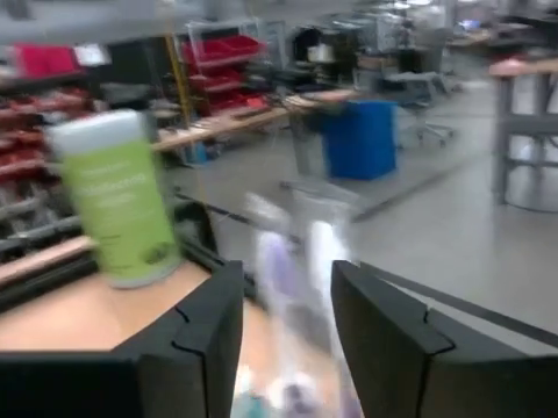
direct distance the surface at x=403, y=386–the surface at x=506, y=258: 7.0 feet
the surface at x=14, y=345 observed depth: 1.3 feet
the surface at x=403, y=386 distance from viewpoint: 0.2 feet
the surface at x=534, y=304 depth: 5.2 feet
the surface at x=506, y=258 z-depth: 6.3 feet
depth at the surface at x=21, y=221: 5.9 feet
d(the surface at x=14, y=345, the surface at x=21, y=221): 5.7 feet
